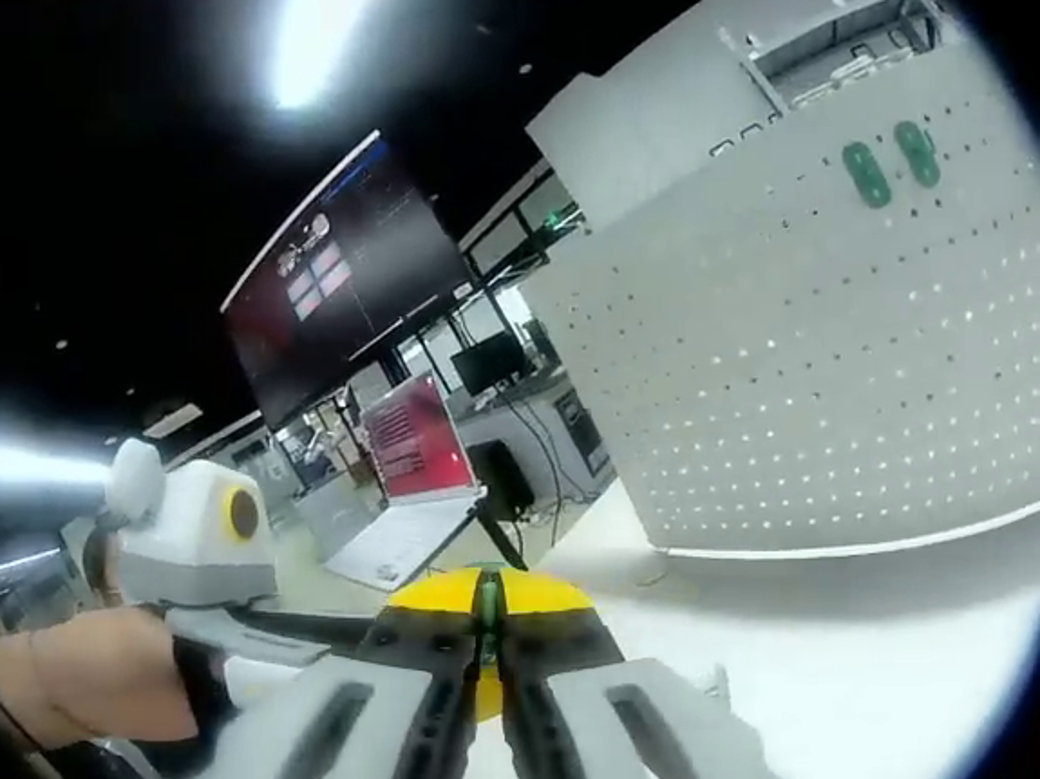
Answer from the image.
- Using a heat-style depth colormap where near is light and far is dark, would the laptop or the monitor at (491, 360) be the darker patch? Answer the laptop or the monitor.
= the monitor
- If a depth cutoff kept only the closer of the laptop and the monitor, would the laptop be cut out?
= no
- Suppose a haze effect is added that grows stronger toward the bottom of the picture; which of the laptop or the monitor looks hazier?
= the laptop
